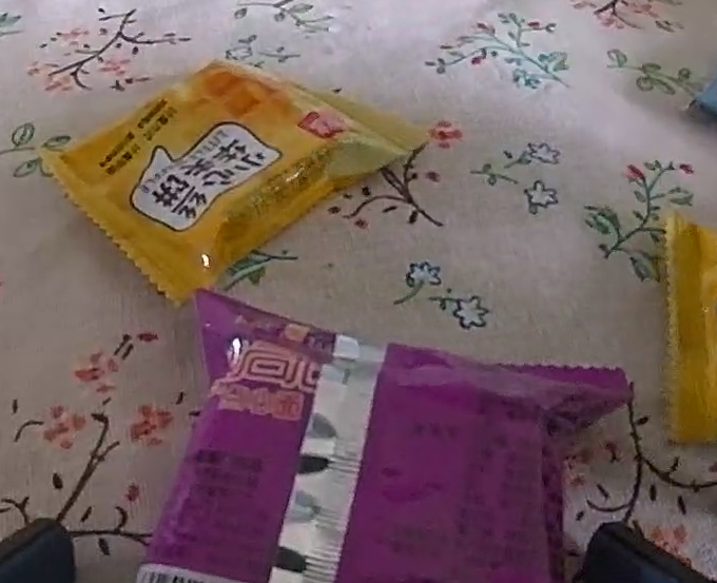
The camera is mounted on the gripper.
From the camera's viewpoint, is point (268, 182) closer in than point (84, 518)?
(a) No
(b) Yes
(a) No
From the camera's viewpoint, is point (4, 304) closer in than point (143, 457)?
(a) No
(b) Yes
(a) No
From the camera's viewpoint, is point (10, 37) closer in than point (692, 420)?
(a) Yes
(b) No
(b) No
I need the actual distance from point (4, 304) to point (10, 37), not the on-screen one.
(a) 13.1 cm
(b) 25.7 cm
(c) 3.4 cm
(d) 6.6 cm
(a) 13.1 cm
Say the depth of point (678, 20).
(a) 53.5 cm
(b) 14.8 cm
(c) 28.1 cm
(c) 28.1 cm
